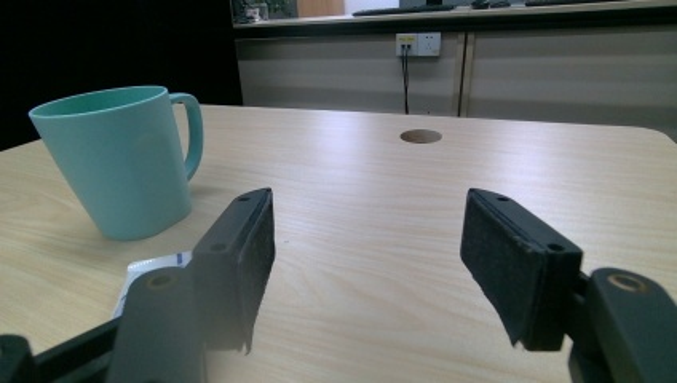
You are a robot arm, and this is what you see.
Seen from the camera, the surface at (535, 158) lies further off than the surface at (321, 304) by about 144 millimeters.
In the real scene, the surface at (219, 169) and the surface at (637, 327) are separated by 368 millimeters, point to point.
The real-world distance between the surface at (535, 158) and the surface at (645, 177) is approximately 84 millimeters.
